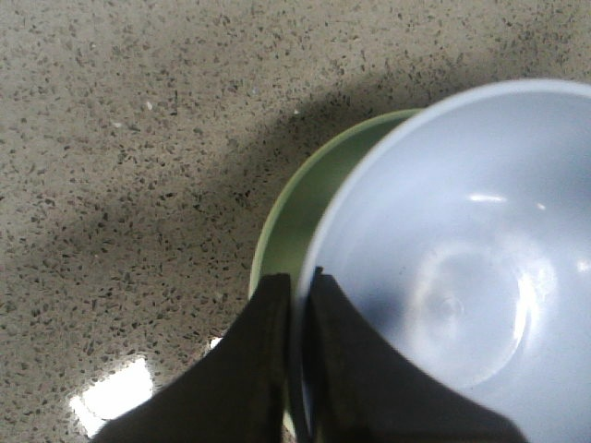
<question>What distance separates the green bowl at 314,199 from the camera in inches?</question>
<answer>6.8 in</answer>
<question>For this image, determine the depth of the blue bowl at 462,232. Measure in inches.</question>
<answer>6.4 in</answer>
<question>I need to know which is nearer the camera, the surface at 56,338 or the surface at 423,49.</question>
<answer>The surface at 56,338</answer>
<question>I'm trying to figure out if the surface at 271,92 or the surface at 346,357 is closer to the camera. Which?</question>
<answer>The surface at 346,357</answer>
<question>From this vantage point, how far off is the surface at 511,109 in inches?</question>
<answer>5.0 in</answer>
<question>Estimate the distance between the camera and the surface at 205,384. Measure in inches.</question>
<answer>2.8 in</answer>
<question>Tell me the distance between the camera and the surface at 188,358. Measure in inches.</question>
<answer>7.6 in</answer>
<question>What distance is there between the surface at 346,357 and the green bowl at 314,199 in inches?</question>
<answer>3.9 in</answer>
